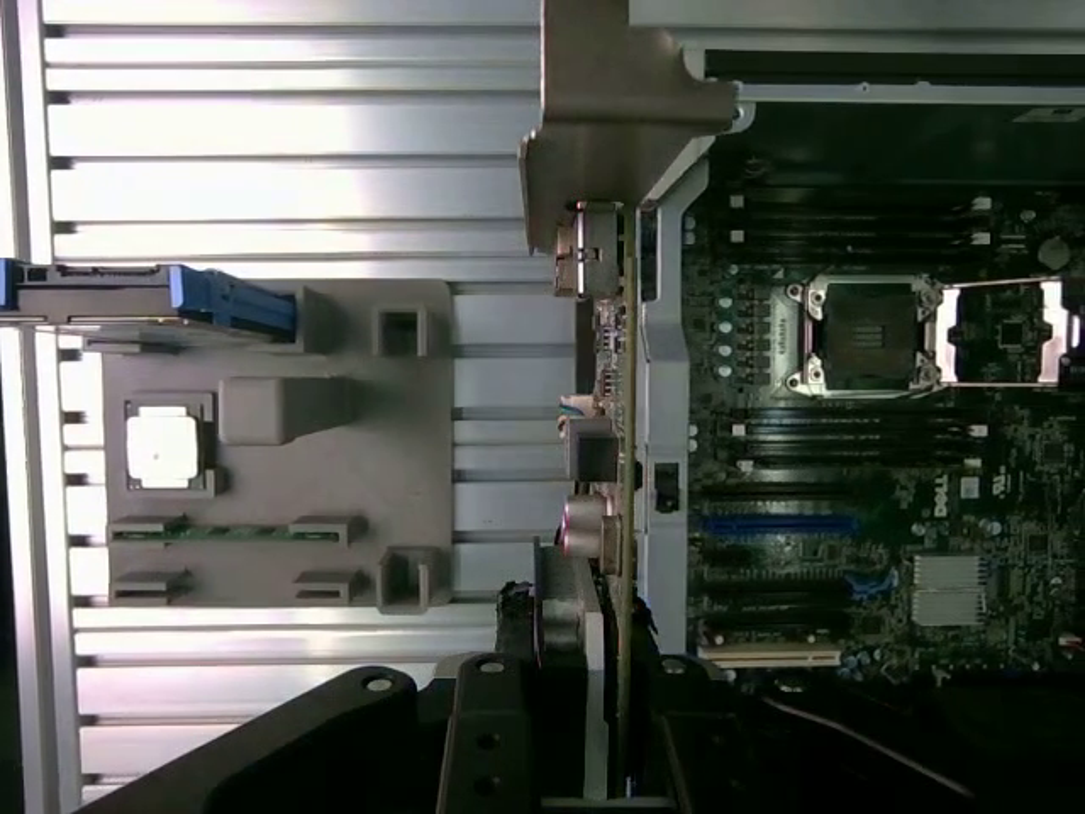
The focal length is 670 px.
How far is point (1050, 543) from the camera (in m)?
0.419
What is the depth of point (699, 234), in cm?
40.2
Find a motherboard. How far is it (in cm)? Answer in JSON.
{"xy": [887, 399], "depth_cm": 40.9}
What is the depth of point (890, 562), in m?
0.417
